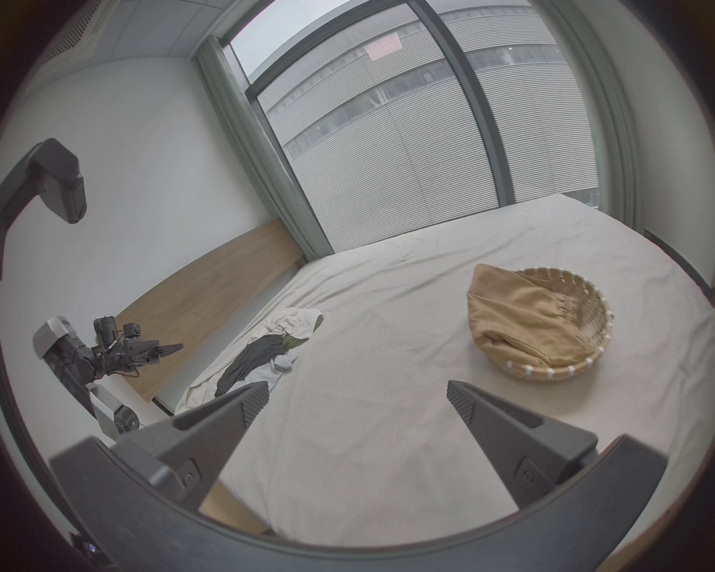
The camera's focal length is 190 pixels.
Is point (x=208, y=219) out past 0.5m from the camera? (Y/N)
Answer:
Y
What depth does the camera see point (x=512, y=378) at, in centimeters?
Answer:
26.2
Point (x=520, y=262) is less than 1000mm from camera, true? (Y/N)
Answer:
Y
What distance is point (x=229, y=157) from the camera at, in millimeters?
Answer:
1203
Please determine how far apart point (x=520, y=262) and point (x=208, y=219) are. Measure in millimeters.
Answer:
1648
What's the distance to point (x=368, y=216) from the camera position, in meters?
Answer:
1.406
